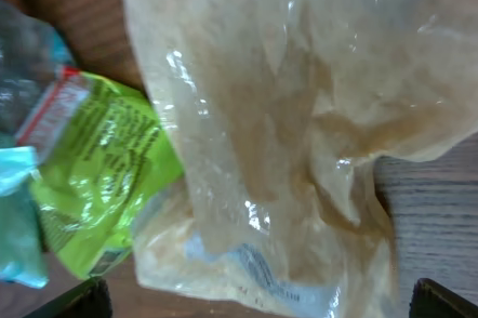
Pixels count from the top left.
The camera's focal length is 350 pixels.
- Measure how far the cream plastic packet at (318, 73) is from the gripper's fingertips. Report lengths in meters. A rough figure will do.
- 0.08 meters in a straight line.
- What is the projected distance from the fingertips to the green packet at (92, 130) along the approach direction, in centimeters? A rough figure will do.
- Something like 9 centimeters.
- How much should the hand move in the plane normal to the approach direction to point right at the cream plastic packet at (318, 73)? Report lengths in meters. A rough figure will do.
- The gripper should go 0.02 meters to the right and 0.05 meters up.
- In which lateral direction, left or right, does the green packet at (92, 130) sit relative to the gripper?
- Left.
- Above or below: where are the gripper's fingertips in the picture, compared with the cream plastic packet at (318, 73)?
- In the picture, the gripper's fingertips are below the cream plastic packet at (318, 73).
